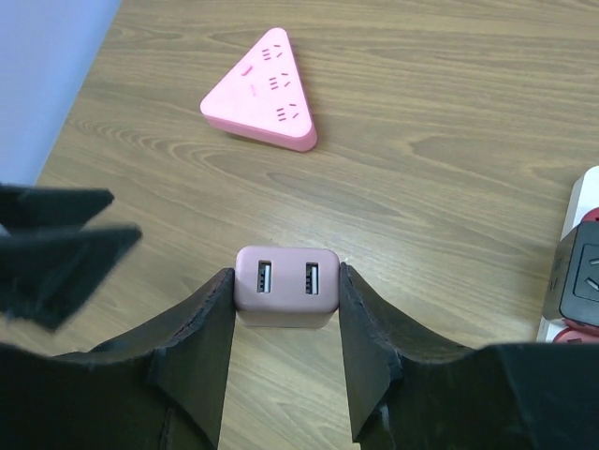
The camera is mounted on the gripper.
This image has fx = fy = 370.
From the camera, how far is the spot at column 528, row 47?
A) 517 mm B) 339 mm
B)
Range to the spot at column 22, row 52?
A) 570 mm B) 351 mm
A)
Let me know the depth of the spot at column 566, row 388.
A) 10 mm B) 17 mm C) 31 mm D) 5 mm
C)
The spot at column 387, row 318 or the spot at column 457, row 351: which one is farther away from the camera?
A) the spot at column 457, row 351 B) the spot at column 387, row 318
B)
